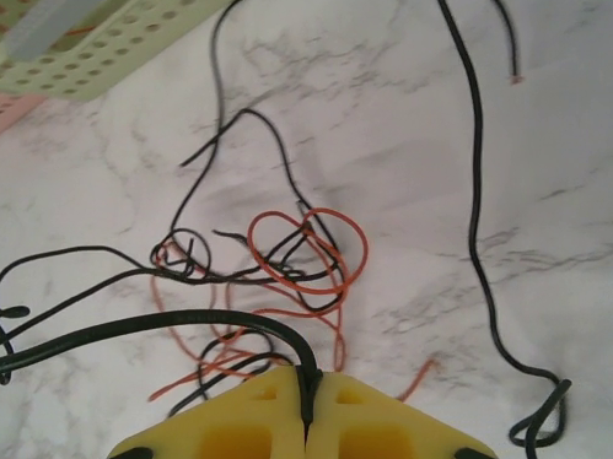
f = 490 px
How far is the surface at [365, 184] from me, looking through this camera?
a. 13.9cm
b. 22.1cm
b

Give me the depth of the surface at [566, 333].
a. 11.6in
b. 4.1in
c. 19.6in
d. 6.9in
d

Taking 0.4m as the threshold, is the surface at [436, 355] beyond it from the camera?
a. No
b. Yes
a

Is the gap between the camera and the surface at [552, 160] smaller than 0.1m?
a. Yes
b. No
b

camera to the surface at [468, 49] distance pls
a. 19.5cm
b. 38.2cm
a

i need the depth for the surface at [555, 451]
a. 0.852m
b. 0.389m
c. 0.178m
c

